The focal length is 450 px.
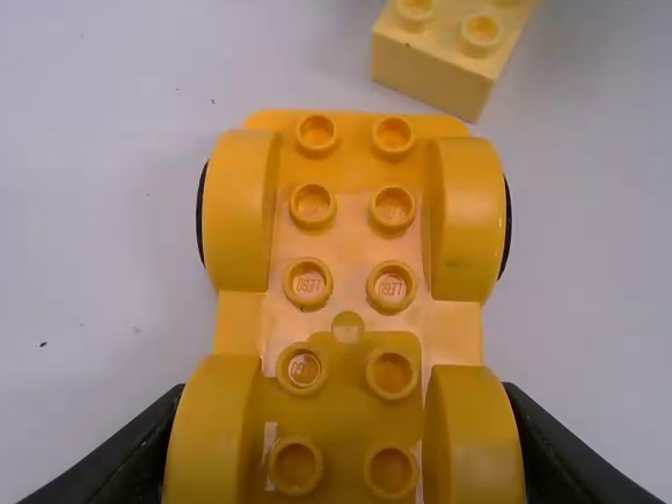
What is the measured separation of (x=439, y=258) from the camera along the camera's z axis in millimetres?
85

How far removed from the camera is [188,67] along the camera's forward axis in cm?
12.8

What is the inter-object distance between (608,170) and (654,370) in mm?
50

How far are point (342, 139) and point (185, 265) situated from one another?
0.165ft

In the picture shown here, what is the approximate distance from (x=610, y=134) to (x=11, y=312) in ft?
0.526

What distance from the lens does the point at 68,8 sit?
135 millimetres

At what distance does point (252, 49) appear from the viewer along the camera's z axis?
12.9 centimetres

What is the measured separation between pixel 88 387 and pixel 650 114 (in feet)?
0.522

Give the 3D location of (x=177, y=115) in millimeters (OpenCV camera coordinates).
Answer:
(-44, -38, 124)

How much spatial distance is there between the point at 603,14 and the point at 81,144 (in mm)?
152

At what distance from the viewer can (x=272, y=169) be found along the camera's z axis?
3.54 inches

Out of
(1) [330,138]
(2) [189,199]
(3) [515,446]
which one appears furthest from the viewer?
(2) [189,199]

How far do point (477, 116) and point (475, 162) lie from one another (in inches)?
1.49

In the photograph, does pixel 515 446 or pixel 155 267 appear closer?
pixel 515 446

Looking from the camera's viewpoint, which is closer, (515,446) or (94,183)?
(515,446)

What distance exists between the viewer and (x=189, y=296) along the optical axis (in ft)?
0.363

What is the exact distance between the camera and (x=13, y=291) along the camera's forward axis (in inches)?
4.42

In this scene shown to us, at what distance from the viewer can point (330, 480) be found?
0.078 meters

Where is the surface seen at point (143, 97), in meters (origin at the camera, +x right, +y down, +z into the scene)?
(-0.054, -0.043, 0.126)

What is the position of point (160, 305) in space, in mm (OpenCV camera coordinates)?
(-43, 13, 110)

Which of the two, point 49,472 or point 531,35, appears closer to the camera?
point 49,472

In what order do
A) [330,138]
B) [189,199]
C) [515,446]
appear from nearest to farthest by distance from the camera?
[515,446]
[330,138]
[189,199]

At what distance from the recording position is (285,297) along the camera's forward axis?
0.291 feet
